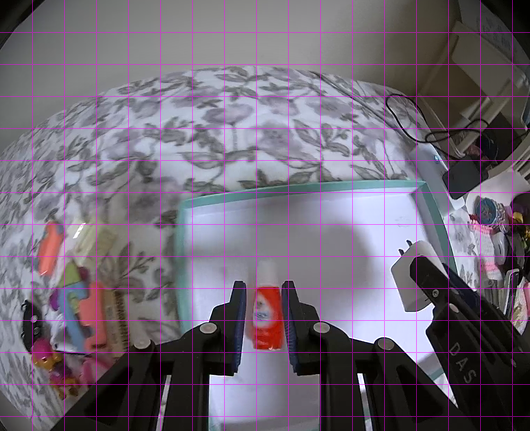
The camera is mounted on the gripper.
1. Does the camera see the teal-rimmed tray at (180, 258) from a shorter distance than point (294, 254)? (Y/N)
Y
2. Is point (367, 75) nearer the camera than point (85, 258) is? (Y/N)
N
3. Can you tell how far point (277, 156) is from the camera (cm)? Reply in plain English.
The camera is 24.7cm from point (277, 156).
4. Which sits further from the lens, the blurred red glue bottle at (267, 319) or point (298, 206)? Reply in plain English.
Point (298, 206), I'd say.
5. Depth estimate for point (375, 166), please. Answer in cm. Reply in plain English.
I'd estimate 25.9cm.
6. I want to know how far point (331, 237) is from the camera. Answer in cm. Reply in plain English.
About 20.9cm from the camera.
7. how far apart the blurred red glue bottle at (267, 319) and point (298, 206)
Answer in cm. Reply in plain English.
Just about 11.7cm.
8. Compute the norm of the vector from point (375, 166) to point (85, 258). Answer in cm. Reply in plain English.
My estimate is 36.2cm.
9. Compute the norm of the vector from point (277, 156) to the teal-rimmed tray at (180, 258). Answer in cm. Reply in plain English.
They're about 15.7cm apart.
